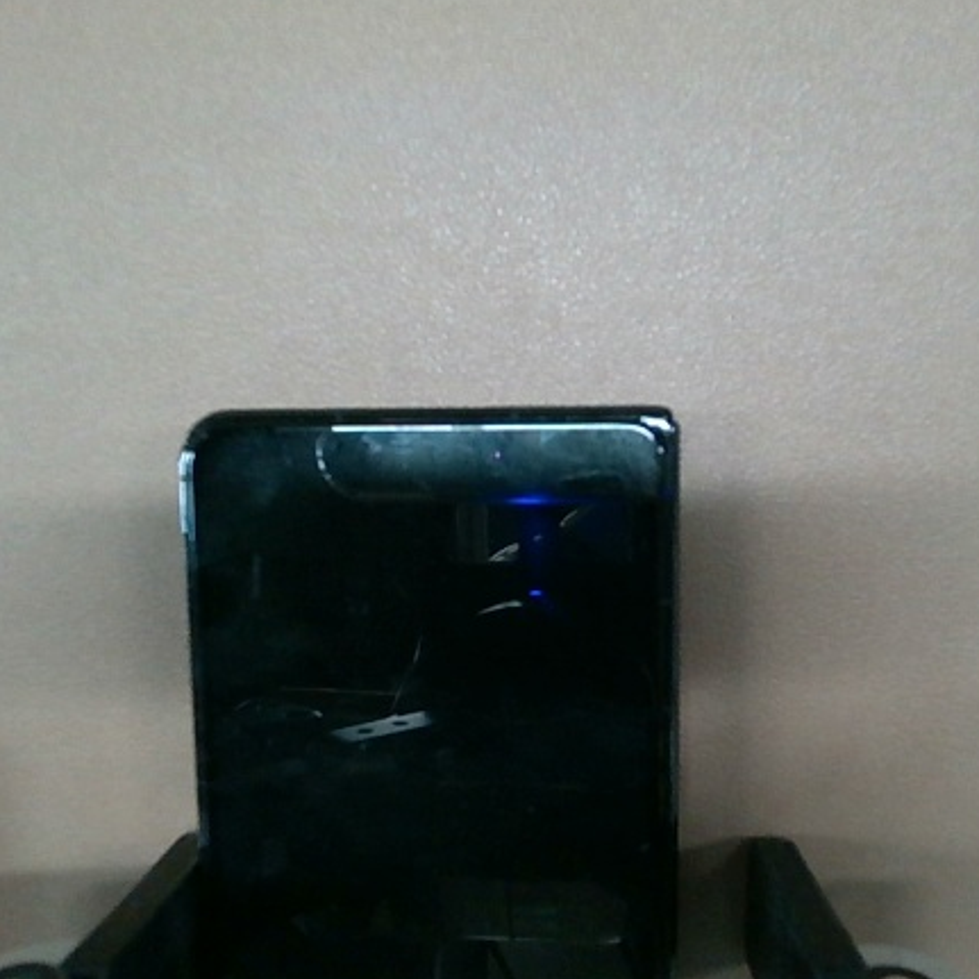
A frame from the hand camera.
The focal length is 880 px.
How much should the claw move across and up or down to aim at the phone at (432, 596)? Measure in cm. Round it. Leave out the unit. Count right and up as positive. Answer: [0, 6]
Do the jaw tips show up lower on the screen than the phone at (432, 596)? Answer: yes
